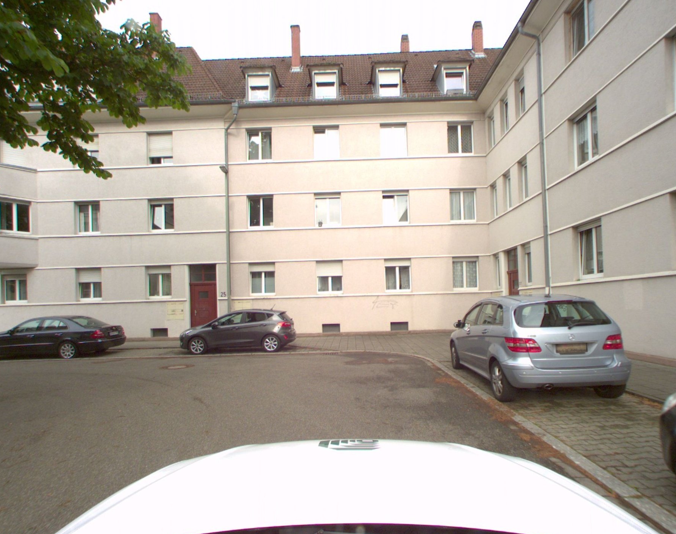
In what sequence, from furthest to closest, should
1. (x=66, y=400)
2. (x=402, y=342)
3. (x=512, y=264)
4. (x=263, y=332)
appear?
1. (x=512, y=264)
2. (x=402, y=342)
3. (x=263, y=332)
4. (x=66, y=400)

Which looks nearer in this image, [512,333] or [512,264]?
[512,333]

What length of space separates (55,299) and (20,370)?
26.7ft

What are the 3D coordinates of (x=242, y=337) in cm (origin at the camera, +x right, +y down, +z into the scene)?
(-322, 235, 1221)

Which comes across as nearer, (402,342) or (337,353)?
(337,353)

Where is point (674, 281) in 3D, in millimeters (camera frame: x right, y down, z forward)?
(6484, 284, 6984)

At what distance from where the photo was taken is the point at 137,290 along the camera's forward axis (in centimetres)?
1661

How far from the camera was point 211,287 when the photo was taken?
658 inches

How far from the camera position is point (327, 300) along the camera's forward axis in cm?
1633

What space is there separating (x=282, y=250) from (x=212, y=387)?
33.8ft

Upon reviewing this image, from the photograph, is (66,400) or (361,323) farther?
(361,323)

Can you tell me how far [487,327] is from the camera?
5.95 meters

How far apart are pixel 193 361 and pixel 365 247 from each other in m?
8.83

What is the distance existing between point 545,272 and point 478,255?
500 centimetres

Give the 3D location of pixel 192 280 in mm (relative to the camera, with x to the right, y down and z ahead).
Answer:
(-6781, 675, 17271)

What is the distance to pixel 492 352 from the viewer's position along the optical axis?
217 inches

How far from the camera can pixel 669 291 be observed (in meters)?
7.06

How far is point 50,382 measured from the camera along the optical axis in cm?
777

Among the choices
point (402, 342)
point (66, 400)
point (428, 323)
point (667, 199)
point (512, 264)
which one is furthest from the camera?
point (428, 323)

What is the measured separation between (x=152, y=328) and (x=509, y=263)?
1565cm

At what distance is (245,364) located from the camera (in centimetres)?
945

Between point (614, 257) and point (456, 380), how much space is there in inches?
200

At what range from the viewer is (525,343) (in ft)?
16.6
